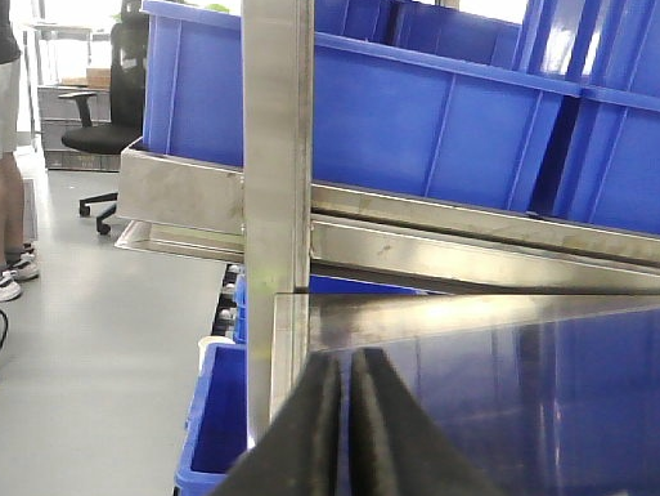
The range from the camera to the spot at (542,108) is 704 mm.
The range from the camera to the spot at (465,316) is 594 mm.
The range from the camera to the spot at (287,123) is 588 mm.
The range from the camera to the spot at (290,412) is 93 mm.
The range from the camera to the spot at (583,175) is 737 mm.
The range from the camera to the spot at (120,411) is 1850 mm.
